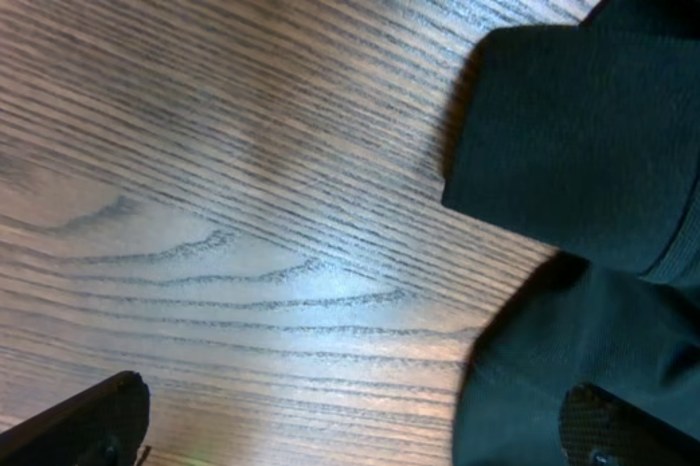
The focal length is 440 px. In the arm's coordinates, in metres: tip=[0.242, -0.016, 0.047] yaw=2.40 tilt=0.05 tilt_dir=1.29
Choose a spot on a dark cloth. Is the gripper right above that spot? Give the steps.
Dark cloth: pixel (620, 159)
Where the gripper would land: (352, 260)
Offset right in the picture ≈ 0.070 m
Offset up in the picture ≈ 0.041 m
Picture right, in the arm's axes = (cos(yaw), sin(yaw)) = (cos(2.40), sin(2.40)) = (-0.737, 0.675)
Picture up, in the arm's axes = (-sin(yaw), cos(yaw)) = (-0.675, -0.737)
Move = offset right × picture right + offset up × picture up = 0.070 × (-0.737, 0.675) + 0.041 × (-0.675, -0.737) = (-0.079, 0.017) m
Target = tip + move = (0.242, -0.016) + (-0.079, 0.017) = (0.163, 0.001) m
Distance to move = √((-0.079)² + 0.017²) = 0.081 m
Lined up (within 0.02 m)? 0.081 ≥ 0.02, so no
